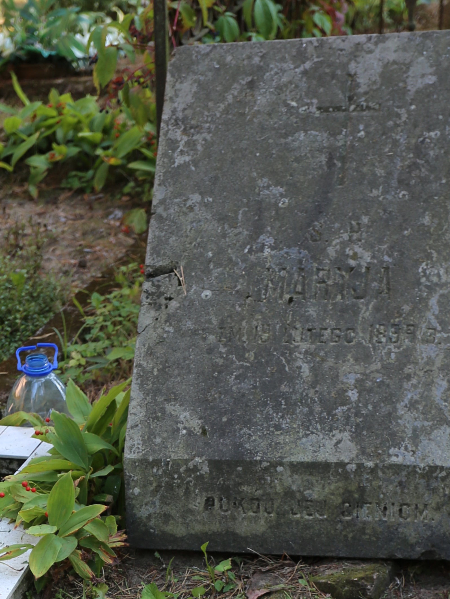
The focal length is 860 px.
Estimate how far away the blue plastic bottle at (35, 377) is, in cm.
294.9
